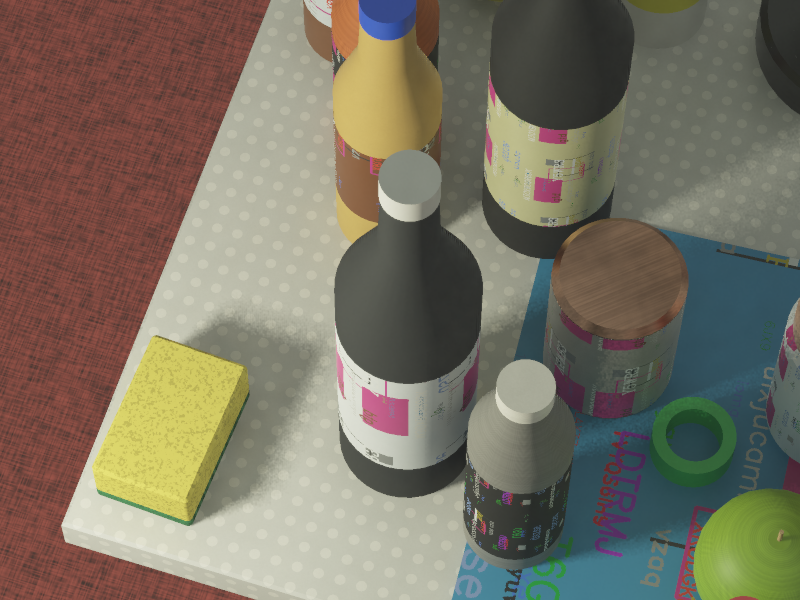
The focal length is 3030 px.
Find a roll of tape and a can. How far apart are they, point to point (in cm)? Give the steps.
Roll of tape: at (705, 418), depth ≈ 170.1 cm
Can: at (614, 317), depth ≈ 161.8 cm
Offset in the image plane ≈ 8.1 cm
Depth offset = 170.1 − 161.8 = 8.3 cm
Total distance = √(offset in the image plane² + depth offset²) = √(8.1² + 8.3²) = 11.6 cm
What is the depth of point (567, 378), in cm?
168.3
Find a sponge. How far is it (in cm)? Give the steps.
Position in the image: (171, 430)
Edge pixels: (136, 507), (205, 352)
Size in pixels = √((205 − 136)² + (507 − 352)²) = 170 px
Real size ≈ 9.5 cm
Depth = focal length × real size ÷ size in pixels = 3030 × 9.5 ÷ 170 = 169.3 cm
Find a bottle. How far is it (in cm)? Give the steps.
Position in the image: (407, 338)
Edge pixels: (335, 324), (480, 324)
Size in pixels = 480 − 335 = 145 px
Real size ≈ 7.4 cm
Depth = focal length × real size ÷ size in pixels = 3030 × 7.4 ÷ 145 = 154.6 cm
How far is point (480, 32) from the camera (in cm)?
182.9
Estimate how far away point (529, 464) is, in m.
1.55
